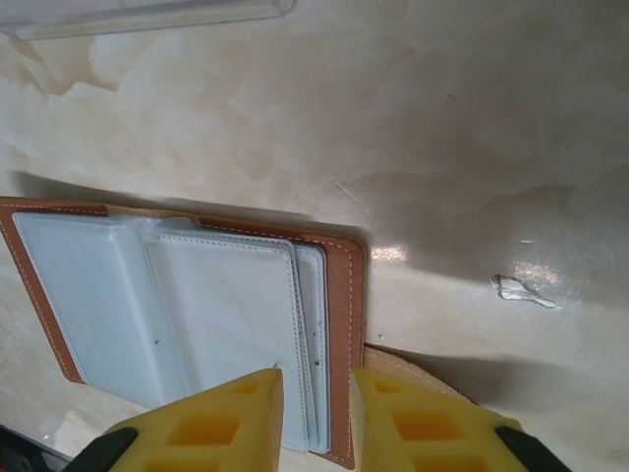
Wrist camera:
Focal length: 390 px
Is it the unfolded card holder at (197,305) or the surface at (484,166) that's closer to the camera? The surface at (484,166)
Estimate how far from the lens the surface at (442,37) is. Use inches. Roughly 3.4 inches
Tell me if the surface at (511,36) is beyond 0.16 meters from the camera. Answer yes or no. No
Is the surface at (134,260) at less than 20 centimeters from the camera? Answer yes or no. Yes
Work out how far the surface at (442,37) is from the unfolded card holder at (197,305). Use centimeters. Roughly 11.2 centimeters
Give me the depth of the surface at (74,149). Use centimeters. Roughly 14.5 centimeters
